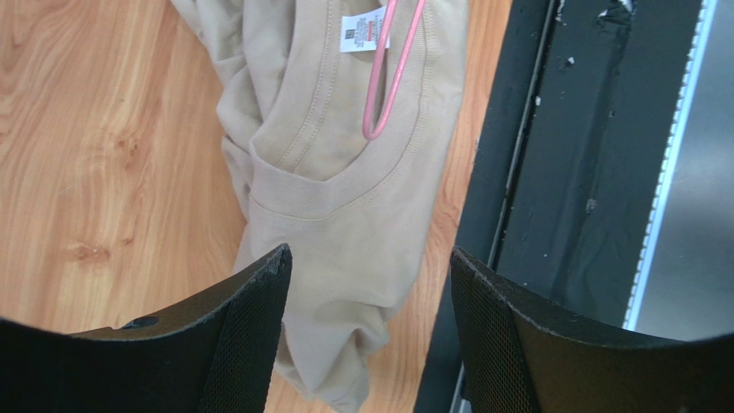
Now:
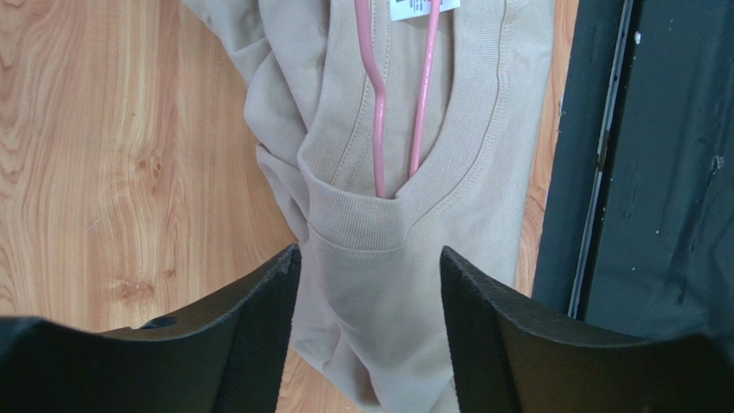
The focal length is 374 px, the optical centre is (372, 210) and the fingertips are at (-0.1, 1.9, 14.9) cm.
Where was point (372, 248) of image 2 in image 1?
[299, 217]
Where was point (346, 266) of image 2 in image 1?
[275, 228]
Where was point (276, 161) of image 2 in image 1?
[236, 149]
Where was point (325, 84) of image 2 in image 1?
[282, 91]
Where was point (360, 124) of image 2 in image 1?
[307, 126]
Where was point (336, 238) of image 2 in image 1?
[270, 205]
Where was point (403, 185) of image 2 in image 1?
[334, 176]
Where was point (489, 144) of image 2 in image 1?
[408, 156]
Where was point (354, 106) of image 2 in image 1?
[303, 112]
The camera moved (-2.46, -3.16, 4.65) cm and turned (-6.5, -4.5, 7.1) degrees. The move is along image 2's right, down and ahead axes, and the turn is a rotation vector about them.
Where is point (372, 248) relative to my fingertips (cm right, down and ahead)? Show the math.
Same point in image 1: (299, 217)
Lens distortion: small
With the camera's turn undone = (299, 217) rotated by (6.5, 4.5, -7.1) degrees = (328, 182)
Parallax in y = 182 - 248 = -66 px
Pixels from centre = 182 - 210 = -28 px
Depth = (focal length * move down - pixels from centre * move ahead) / parallax = (374 * (-3.16) - (-28) * 4.65) / (-66) = (-1181.84 - (-130.2)) / (-66) = -1051.64 / (-66) = 15.9 cm
Right of the camera = (x - centre x) * depth / focal length = (372 - 372) * 15.9 / 374 = 0.0 cm
Down from the camera = (y - centre y) * depth / focal length = (248 - 210) * 15.9 / 374 = 1.6 cm
From the fingertips = (right, down, depth) - fingertips = (0.0, 1.6, 15.9) - (-0.1, 1.9, 14.9) = (0.1, -0.3, 1.0) cm
Is that point where the fingertips would close? maybe
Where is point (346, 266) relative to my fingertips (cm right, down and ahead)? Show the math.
Same point in image 1: (275, 228)
Lens distortion: small
With the camera's turn undone = (275, 228) rotated by (6.5, 4.5, -7.1) degrees = (306, 196)
Parallax in y = 196 - 266 = -70 px
Pixels from centre = 196 - 210 = -14 px
Depth = (focal length * move down - pixels from centre * move ahead) / parallax = (374 * (-3.16) - (-14) * 4.65) / (-70) = (-1181.84 - (-65.1)) / (-70) = -1116.74 / (-70) = 16.0 cm
Right of the camera = (x - centre x) * depth / focal length = (346 - 372) * 16.0 / 374 = -1.1 cm
Down from the camera = (y - centre y) * depth / focal length = (266 - 210) * 16.0 / 374 = 2.4 cm
From the fingertips = (right, down, depth) - fingertips = (-1.1, 2.4, 16.0) - (-0.1, 1.9, 14.9) = (-1.0, 0.5, 1.1) cm
Is that point where the fingertips would close? maybe
